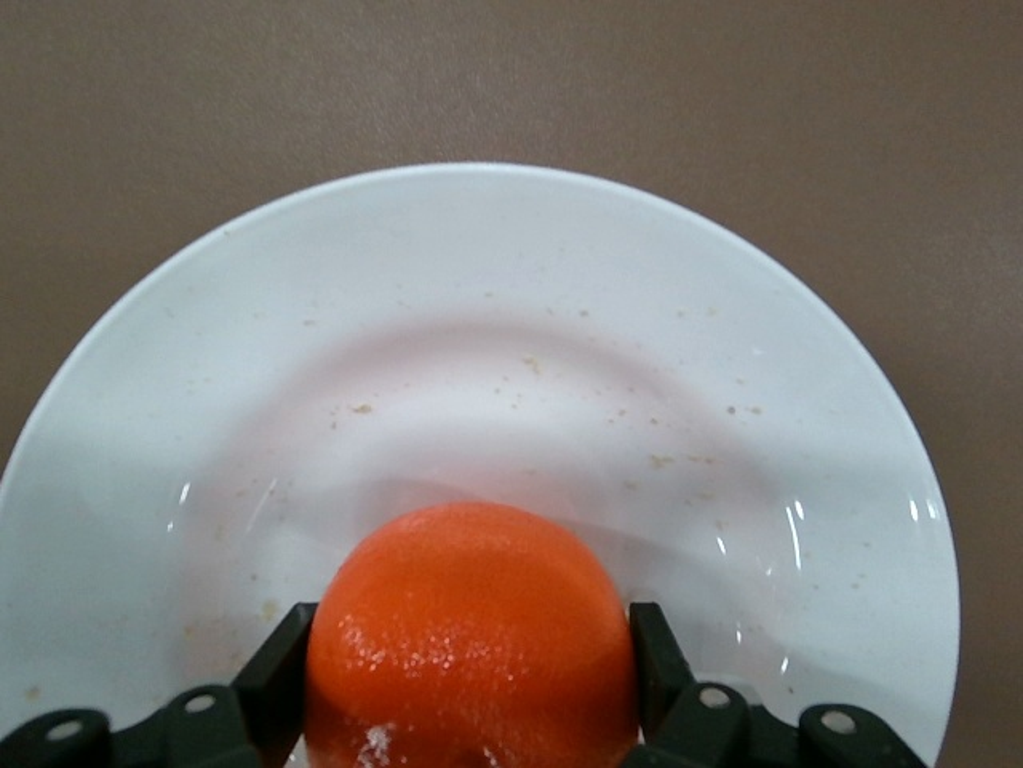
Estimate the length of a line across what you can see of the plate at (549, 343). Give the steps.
True span ≈ 19.7 cm
Edge pixels: (19, 441), (930, 469)
Apparent span = √((930 − 19)² + (469 − 441)²) = 911 px
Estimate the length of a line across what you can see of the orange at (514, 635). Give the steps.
True span ≈ 6.8 cm
Edge pixels: (312, 635), (628, 635)
Apparent span = 628 − 312 = 316 px
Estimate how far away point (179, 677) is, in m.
0.17
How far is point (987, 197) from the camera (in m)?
0.16
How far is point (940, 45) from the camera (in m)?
0.15
